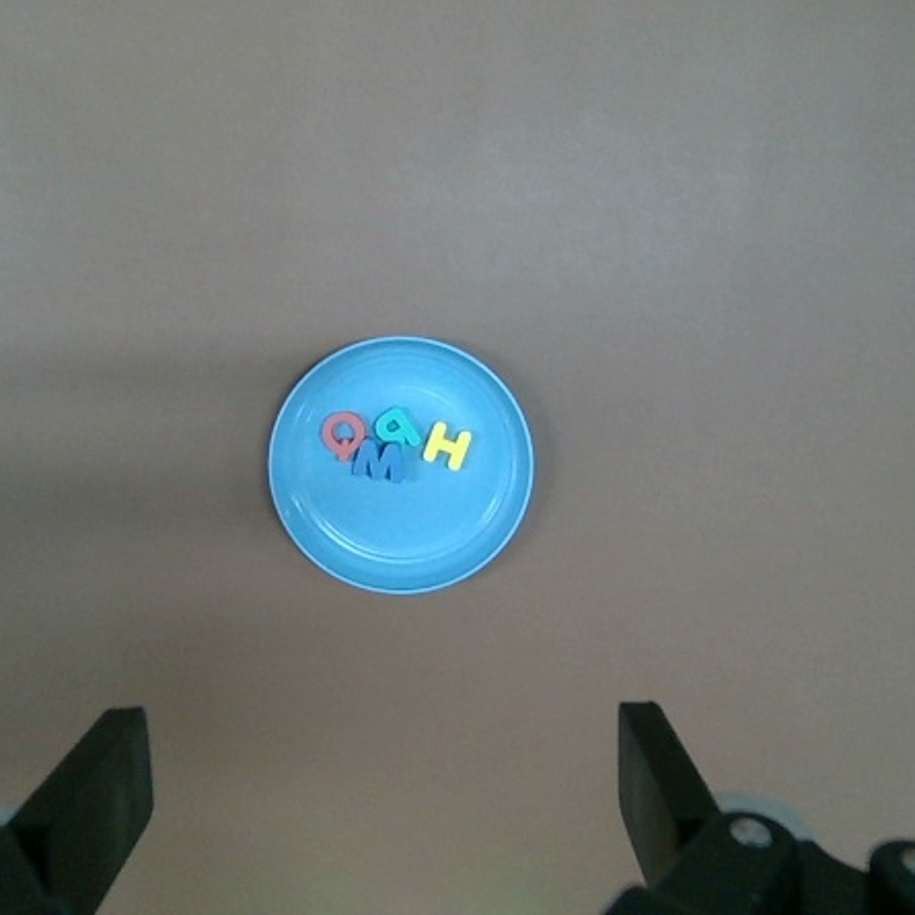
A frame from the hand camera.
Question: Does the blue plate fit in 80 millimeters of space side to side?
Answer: no

